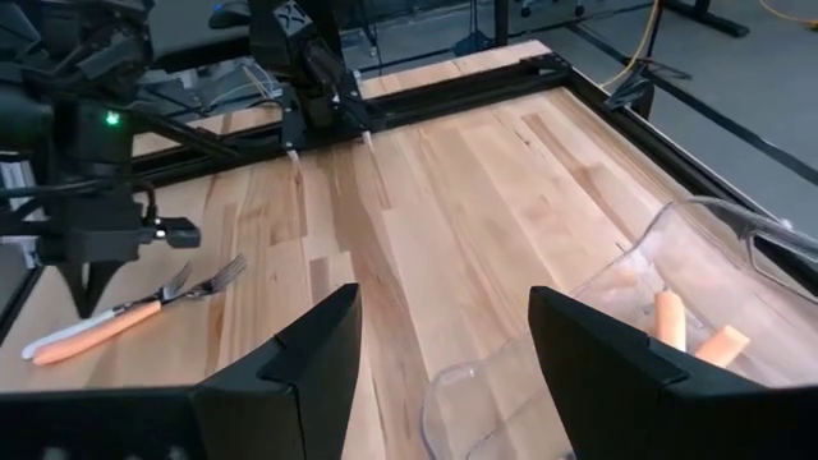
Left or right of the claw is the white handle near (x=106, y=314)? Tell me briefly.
Relative to the gripper, the white handle near (x=106, y=314) is on the left.
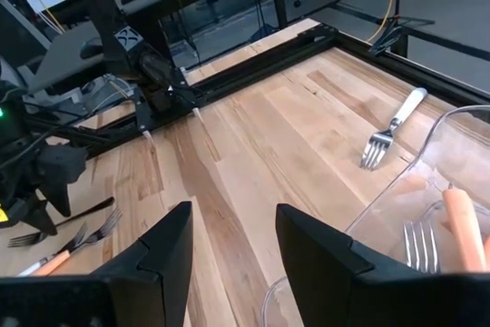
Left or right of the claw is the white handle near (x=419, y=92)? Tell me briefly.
Relative to the gripper, the white handle near (x=419, y=92) is on the right.
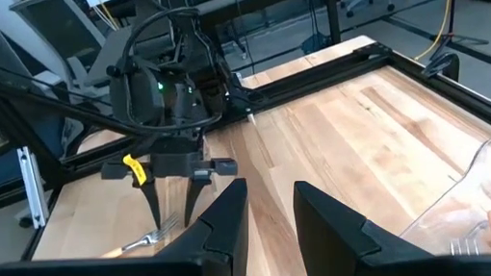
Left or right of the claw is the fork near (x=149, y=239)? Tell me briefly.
Relative to the gripper, the fork near (x=149, y=239) is on the left.
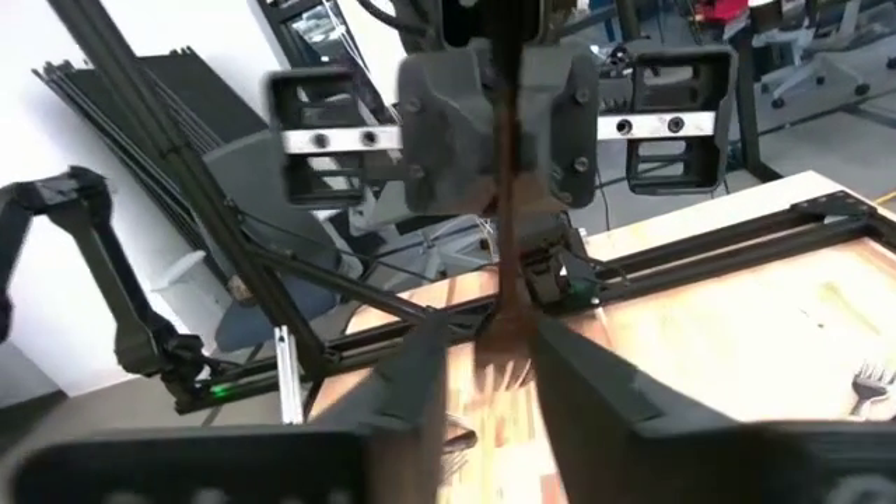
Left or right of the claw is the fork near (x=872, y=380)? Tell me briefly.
Relative to the gripper, the fork near (x=872, y=380) is on the right.
